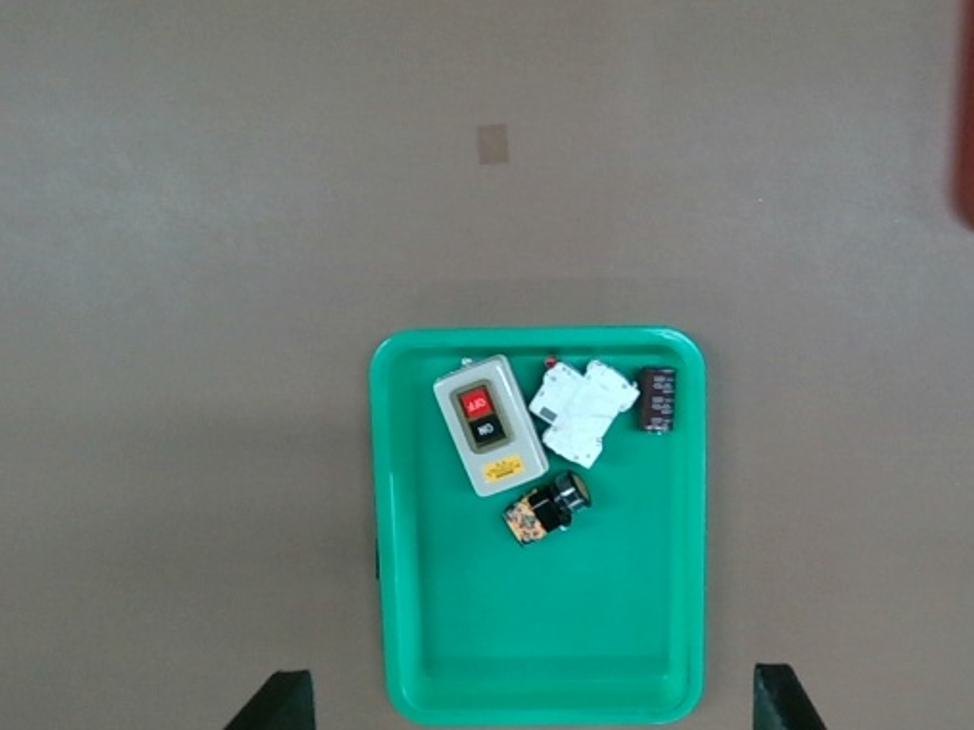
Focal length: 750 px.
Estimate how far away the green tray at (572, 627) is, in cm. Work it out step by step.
Real size ≈ 33.0 cm
Opposite edges: (537, 328), (537, 723)
Size in the image = 723 − 328 = 395 px
Distance = focal length × real size ÷ size in the image = 750 × 33.0 ÷ 395 = 62.7 cm
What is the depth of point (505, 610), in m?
0.64
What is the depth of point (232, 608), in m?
0.64
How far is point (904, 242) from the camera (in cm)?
59.0
